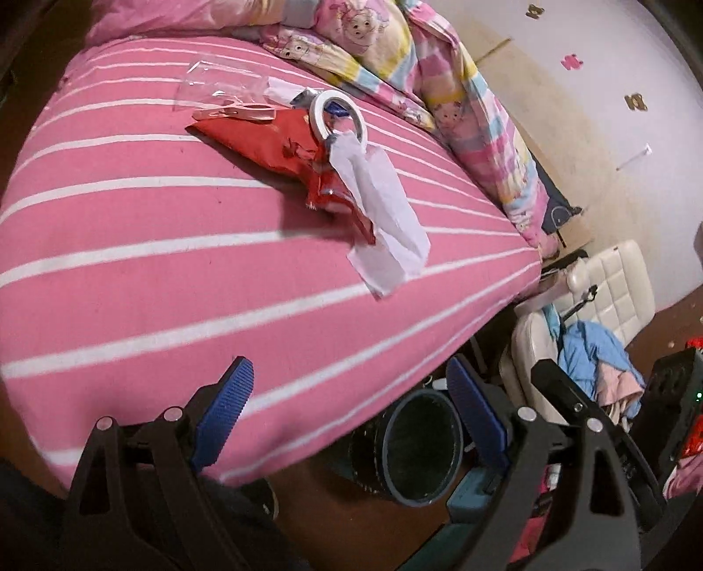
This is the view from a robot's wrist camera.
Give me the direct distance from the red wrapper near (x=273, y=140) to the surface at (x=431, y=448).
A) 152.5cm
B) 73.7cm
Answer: B) 73.7cm
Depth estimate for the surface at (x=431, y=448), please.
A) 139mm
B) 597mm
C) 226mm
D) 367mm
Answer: B) 597mm
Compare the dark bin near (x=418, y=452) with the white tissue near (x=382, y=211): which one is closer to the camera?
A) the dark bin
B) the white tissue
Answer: B) the white tissue
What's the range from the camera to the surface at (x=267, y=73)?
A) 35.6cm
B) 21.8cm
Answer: A) 35.6cm
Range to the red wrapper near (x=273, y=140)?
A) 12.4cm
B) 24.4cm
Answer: B) 24.4cm
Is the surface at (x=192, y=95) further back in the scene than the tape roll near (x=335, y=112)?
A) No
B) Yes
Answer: A) No
